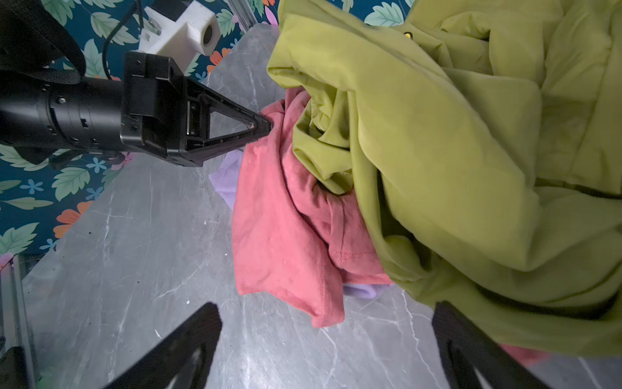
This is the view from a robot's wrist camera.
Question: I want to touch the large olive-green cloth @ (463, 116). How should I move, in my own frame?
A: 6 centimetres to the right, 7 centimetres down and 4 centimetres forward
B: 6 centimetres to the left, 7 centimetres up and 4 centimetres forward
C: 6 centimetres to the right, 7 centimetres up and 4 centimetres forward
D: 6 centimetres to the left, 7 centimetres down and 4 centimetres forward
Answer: C

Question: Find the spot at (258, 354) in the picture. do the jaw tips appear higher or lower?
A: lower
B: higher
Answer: B

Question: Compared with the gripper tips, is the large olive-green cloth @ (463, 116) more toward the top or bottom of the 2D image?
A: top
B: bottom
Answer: A

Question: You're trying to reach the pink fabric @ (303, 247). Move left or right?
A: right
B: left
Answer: B

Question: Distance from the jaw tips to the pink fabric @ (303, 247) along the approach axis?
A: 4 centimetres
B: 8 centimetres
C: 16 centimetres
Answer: B

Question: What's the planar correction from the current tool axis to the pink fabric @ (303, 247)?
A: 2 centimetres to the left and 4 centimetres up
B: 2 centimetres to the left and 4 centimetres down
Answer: B

